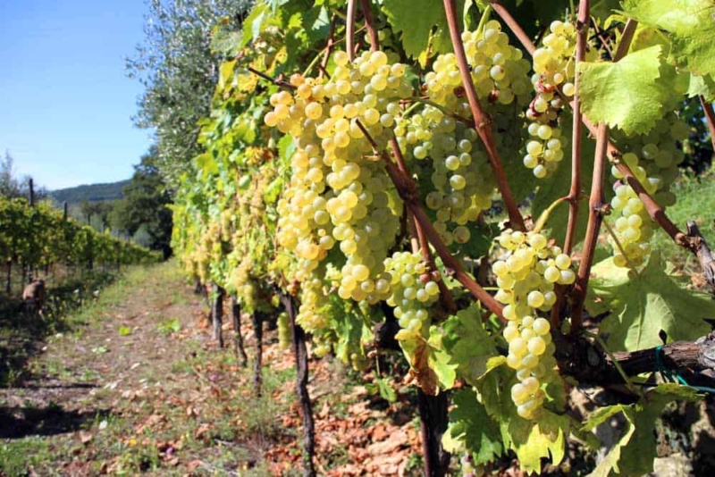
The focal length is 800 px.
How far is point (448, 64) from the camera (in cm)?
82.0
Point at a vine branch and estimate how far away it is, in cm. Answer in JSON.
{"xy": [591, 228], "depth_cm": 71.5}
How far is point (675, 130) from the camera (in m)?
0.753
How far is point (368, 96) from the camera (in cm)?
76.2
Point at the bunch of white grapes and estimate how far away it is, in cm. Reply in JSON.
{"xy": [342, 174], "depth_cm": 76.3}
